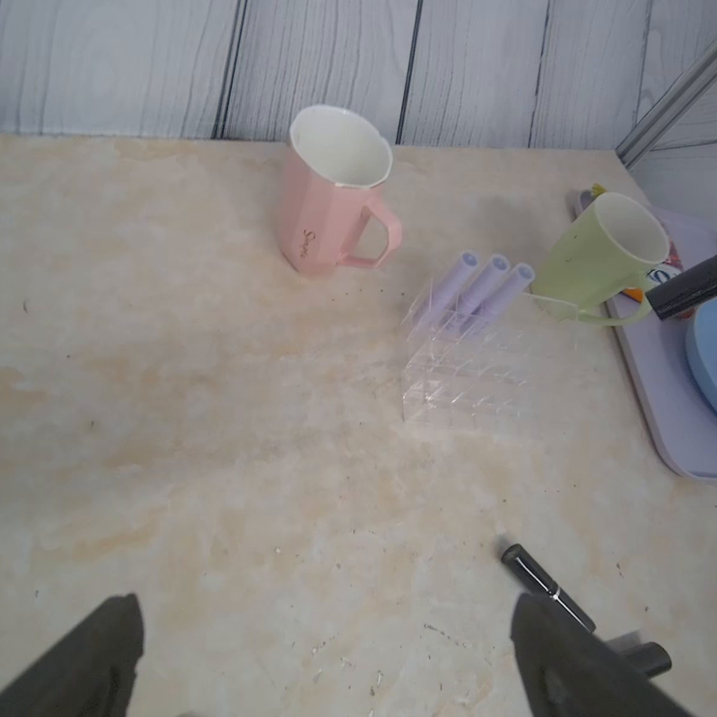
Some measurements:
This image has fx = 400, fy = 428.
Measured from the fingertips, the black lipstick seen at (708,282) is 27.1cm away.
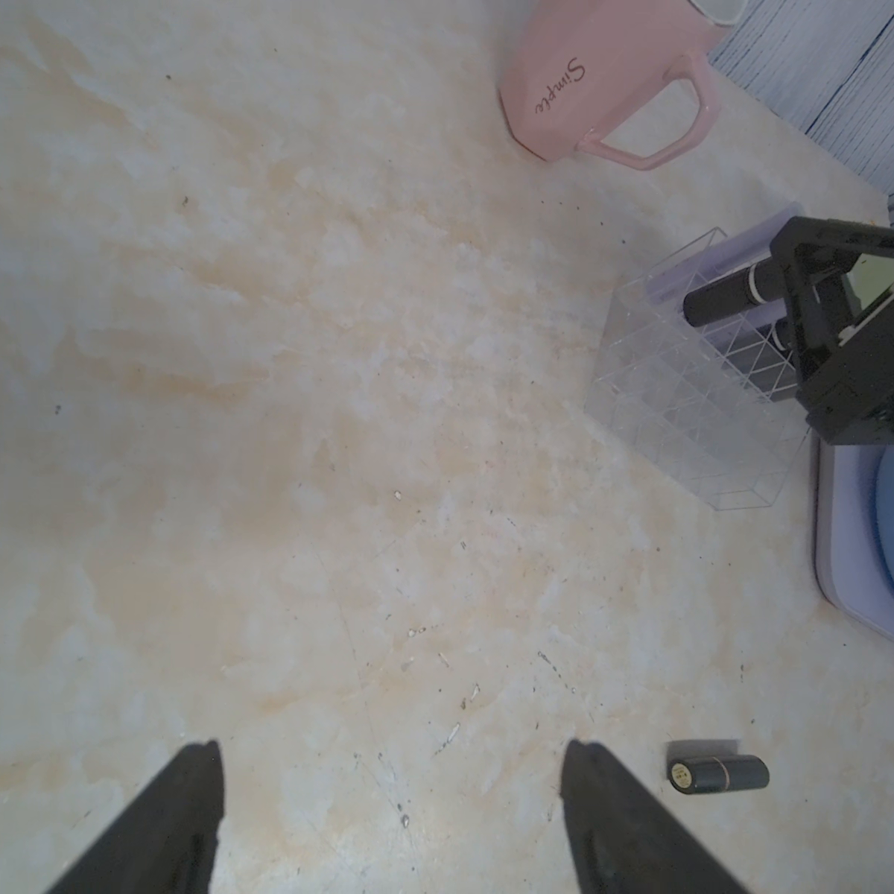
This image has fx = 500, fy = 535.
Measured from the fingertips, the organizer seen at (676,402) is 35.7cm away.
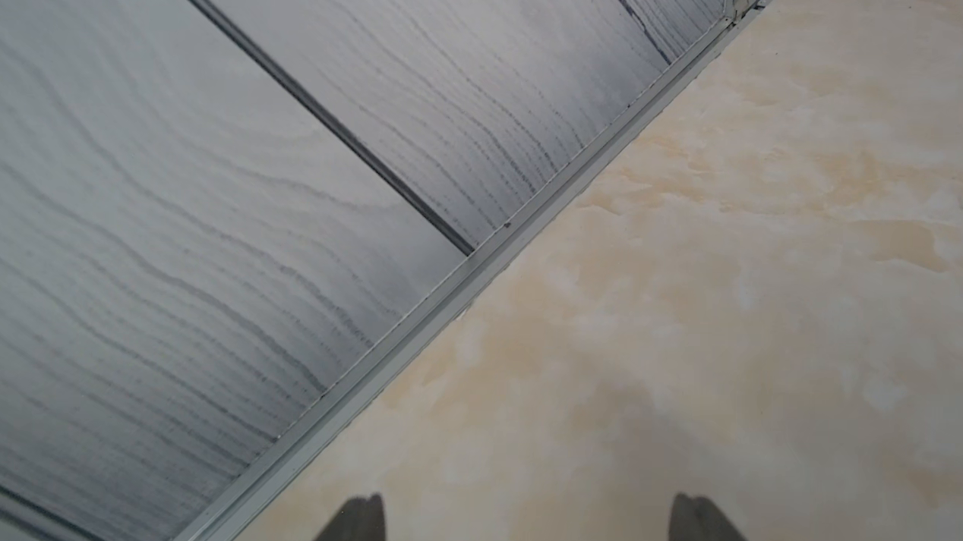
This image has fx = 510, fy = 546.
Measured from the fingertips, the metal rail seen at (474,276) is 19.1cm away.
